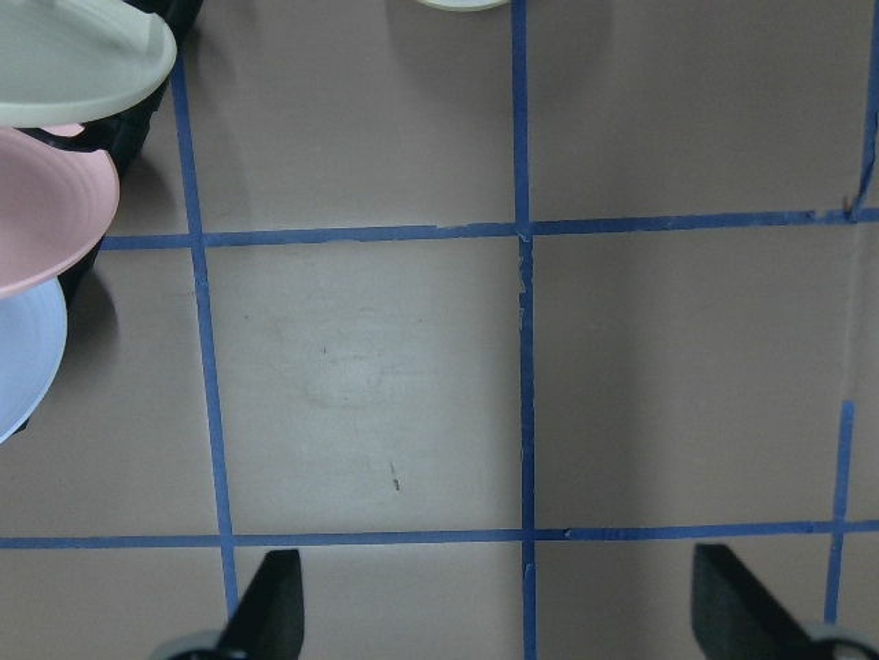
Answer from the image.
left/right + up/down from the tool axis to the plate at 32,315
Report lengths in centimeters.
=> left 30.7 cm, up 3.6 cm
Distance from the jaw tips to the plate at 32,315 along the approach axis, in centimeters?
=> 29.6 cm
